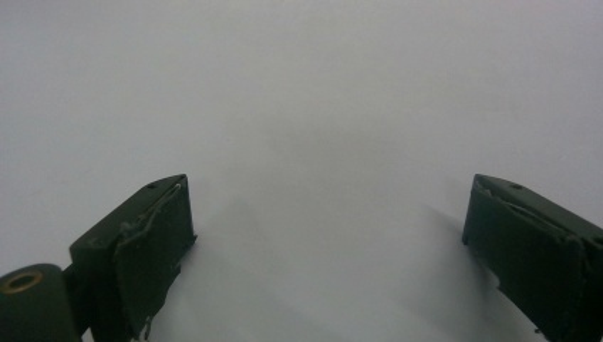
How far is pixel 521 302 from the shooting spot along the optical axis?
67mm

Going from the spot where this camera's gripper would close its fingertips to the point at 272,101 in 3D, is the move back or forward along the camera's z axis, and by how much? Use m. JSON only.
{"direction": "forward", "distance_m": 0.028}

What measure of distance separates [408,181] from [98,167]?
118mm

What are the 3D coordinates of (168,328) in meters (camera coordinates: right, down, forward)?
(-0.037, 0.044, 0.086)

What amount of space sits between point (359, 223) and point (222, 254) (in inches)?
1.80

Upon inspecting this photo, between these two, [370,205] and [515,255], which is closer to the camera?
[515,255]

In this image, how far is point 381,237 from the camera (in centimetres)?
10.1

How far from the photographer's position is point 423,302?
8.9 centimetres

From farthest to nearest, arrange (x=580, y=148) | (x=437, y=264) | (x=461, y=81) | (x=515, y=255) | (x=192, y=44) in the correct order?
(x=192, y=44), (x=461, y=81), (x=580, y=148), (x=437, y=264), (x=515, y=255)

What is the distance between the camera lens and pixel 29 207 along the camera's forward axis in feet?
0.358

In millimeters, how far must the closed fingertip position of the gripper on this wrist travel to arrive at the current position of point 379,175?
21

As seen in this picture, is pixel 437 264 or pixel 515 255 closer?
pixel 515 255

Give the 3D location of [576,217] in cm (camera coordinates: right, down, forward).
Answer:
(5.6, 0.9, 6.2)

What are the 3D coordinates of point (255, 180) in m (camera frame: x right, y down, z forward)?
(-0.017, 0.004, 0.115)

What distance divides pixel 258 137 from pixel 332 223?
4.8cm

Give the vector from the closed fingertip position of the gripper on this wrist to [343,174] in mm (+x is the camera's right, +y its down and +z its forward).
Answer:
(7, -5, 4)

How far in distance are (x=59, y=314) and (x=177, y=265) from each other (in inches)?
1.70

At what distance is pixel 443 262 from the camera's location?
96 millimetres

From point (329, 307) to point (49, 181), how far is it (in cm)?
11.2

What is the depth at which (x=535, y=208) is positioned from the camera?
0.213 feet

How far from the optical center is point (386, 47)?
0.166 metres

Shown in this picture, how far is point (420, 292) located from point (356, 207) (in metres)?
0.033

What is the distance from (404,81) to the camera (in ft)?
0.489

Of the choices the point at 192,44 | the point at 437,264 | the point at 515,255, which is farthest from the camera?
the point at 192,44

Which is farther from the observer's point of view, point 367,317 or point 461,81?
point 461,81

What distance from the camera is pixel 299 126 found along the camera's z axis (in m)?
0.131

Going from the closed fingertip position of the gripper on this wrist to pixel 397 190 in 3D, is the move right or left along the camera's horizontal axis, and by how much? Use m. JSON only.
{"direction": "right", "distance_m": 0.026}
